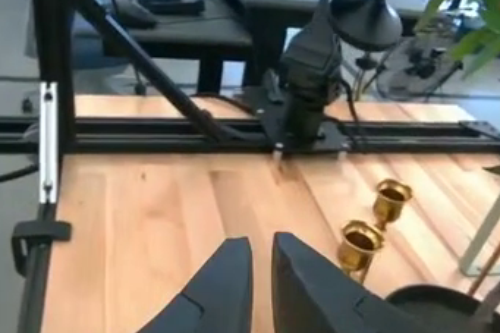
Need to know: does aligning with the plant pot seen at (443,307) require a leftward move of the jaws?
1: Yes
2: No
2

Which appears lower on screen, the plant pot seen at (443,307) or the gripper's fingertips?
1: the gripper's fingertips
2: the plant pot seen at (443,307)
2

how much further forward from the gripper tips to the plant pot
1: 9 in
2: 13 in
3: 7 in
1

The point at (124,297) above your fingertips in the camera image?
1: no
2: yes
1

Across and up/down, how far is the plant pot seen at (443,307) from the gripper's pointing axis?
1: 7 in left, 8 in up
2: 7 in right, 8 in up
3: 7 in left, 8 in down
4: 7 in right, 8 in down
4

